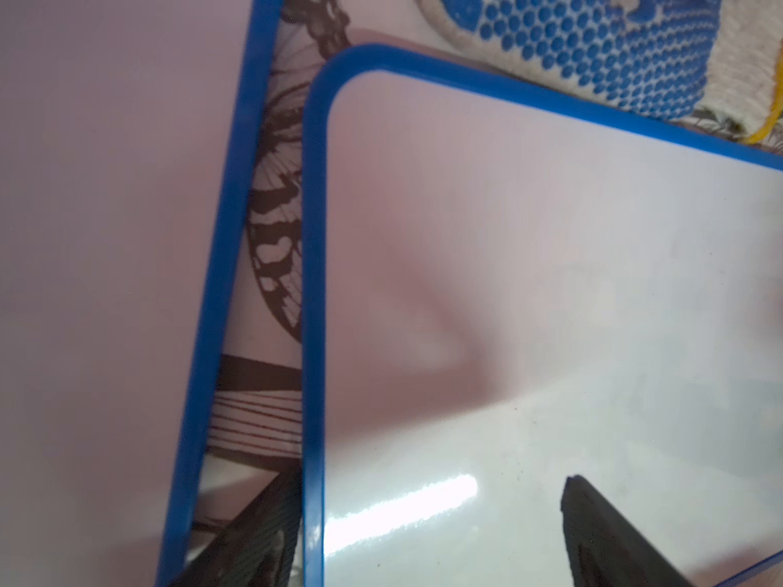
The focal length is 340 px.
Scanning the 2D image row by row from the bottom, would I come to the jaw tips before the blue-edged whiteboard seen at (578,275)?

yes

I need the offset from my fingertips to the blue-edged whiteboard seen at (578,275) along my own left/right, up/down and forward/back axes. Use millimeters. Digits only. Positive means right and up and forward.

[50, 41, 48]

